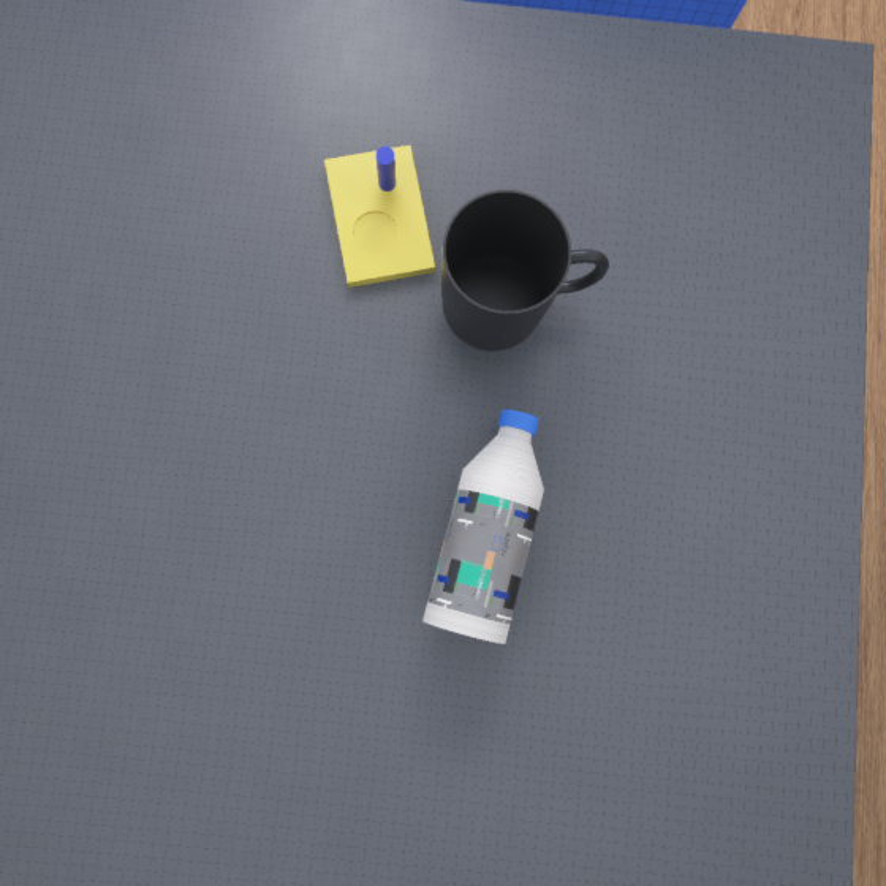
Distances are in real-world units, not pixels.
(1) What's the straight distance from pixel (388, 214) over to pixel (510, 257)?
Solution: around 0.109 m
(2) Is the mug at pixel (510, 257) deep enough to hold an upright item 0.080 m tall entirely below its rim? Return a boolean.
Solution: true
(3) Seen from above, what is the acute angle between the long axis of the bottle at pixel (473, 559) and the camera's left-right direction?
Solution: around 75°
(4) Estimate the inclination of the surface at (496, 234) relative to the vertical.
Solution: around 2°
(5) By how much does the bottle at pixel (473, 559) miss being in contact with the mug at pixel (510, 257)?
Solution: around 0.055 m
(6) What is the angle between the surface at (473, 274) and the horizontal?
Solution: around 0°
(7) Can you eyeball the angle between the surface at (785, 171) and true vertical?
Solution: around 90°
